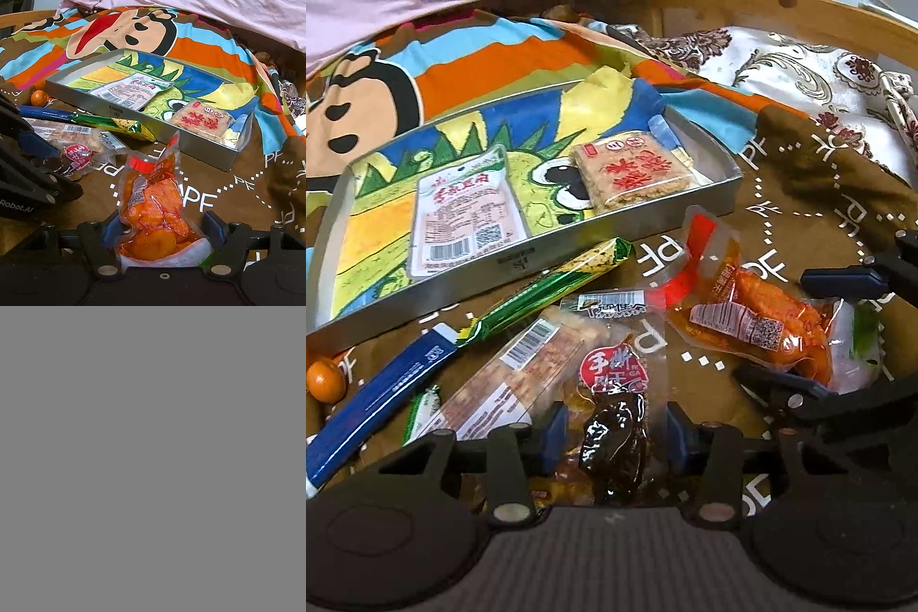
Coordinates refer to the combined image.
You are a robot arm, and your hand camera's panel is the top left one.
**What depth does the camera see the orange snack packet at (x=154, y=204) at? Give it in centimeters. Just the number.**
12.4

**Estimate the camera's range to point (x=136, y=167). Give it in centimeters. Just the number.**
19.5

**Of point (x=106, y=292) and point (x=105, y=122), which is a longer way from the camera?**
point (x=105, y=122)

